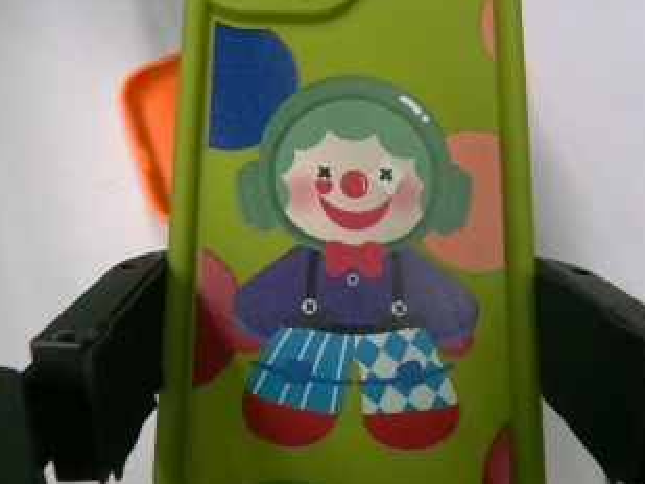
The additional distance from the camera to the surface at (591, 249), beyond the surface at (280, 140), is 9 centimeters.
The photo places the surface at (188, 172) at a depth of 8 centimeters.
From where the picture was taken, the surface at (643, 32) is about 21 centimeters away.
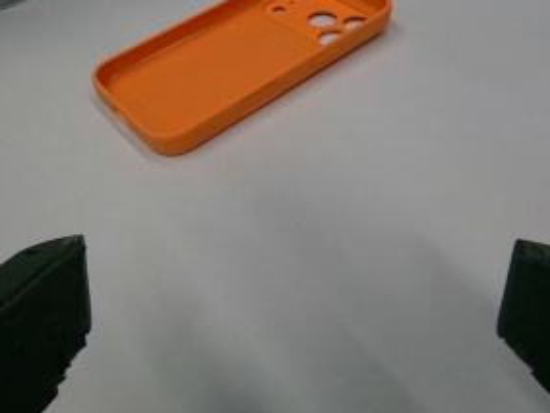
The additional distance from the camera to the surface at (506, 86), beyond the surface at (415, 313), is 7 centimeters.
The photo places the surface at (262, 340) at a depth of 13 centimeters.
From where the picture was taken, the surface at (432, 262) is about 15 centimeters away.
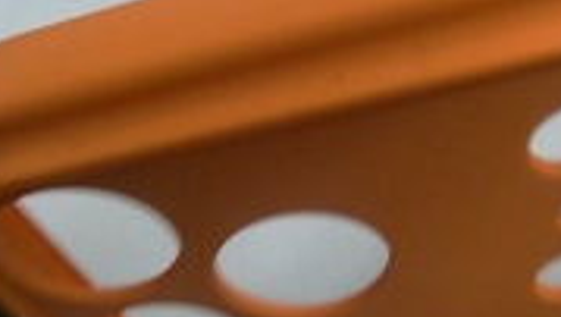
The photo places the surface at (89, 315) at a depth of 7 centimeters.
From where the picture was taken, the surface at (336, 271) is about 26 centimeters away.
